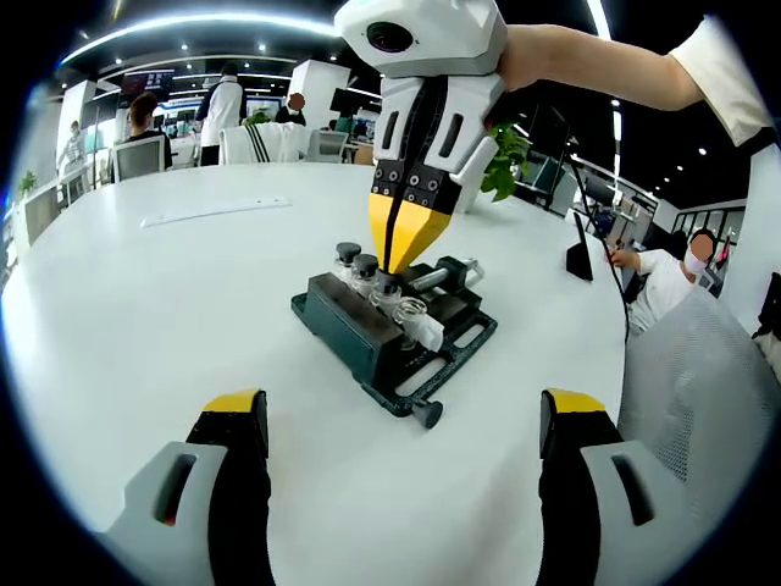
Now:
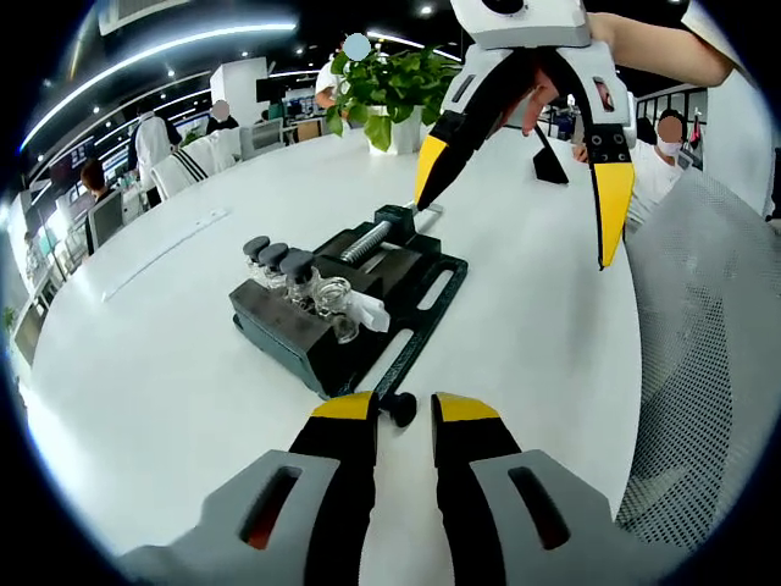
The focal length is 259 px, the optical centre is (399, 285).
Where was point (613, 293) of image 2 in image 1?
[605, 379]
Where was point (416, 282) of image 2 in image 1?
[459, 324]
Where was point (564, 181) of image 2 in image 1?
[589, 278]
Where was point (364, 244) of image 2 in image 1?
[426, 282]
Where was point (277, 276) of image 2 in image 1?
[362, 280]
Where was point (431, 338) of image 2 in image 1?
[459, 370]
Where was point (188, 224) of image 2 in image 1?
[247, 197]
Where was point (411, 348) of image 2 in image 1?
[446, 372]
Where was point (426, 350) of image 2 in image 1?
[454, 378]
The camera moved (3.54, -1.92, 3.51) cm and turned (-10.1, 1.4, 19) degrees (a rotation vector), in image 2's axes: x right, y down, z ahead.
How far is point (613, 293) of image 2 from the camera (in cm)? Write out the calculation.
Same point in image 1: (605, 379)
Lens distortion: too large to triangulate
Estimated depth ≈ 18.2 cm
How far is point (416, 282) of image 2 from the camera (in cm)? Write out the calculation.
Same point in image 1: (459, 324)
Lens distortion: small
Corrected for the turn = (459, 324) rotated by (10.1, -1.4, -19) degrees = (454, 258)
Shift in x = 454 - 416 = 38 px
Pixels from centre = 454 - 399 = 55 px
Depth = (focal length * move right - pixels from centre * move ahead) / shift = (259 * 3.54 - 55 * 3.51) / 38 = (916.86 - 193.05) / 38 = 723.81 / 38 = 19.0 cm
